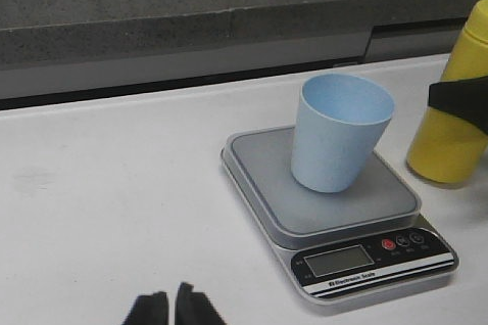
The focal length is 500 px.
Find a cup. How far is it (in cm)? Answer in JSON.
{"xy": [345, 112], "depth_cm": 44.3}
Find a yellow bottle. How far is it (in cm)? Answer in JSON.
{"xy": [447, 146], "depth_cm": 48.6}
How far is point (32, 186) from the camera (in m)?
0.492
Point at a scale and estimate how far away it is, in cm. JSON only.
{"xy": [356, 242], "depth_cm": 42.8}
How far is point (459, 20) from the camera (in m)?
0.708
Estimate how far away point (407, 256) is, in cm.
42.0
